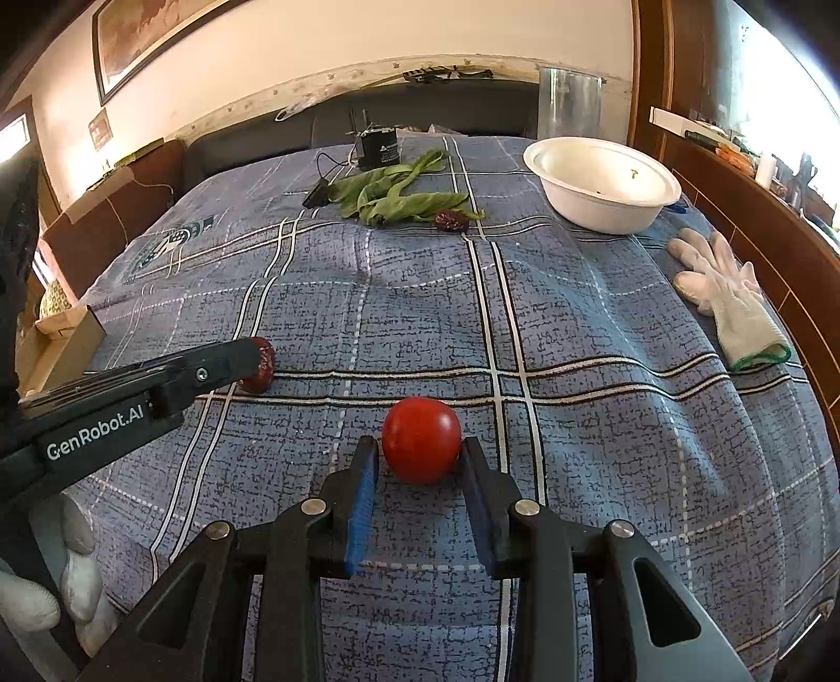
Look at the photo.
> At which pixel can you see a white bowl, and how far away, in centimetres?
(604, 184), 25.1 centimeters
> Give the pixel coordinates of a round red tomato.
(421, 438)
